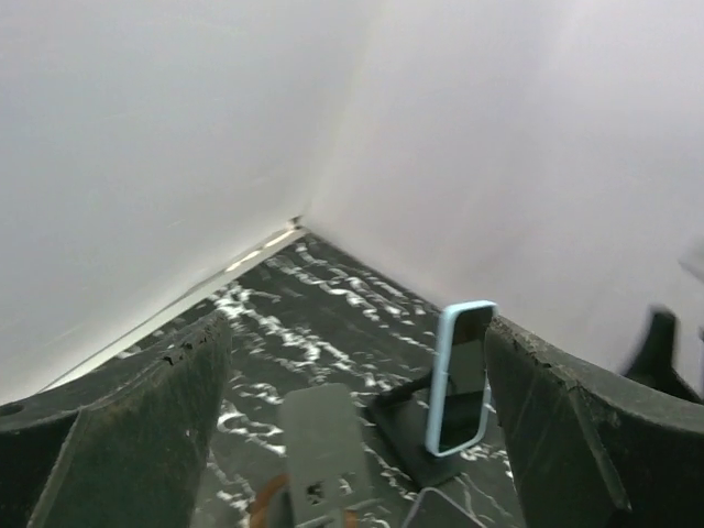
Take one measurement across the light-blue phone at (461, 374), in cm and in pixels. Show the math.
True size ≈ 15.4 cm
Edge pixels: (453, 453), (470, 302)
Size in the image = √((470 - 453)² + (453 - 302)²) = 152 px
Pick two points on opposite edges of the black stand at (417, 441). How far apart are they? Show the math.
True size ≈ 10.7 cm
Edge pixels: (396, 388), (436, 485)
Size in the image = √((436 - 396)² + (485 - 388)²) = 105 px
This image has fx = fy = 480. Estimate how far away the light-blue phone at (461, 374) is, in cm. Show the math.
Depth = focal length × true size / size in the image = 480 × 15.4 / 152 = 48.6 cm
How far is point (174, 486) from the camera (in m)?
0.106
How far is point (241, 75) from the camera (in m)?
0.495
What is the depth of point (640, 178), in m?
0.617
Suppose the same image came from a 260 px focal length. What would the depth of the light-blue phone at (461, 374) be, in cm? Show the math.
Depth = focal length × true size / size in the image = 260 × 15.4 / 152 = 26.3 cm
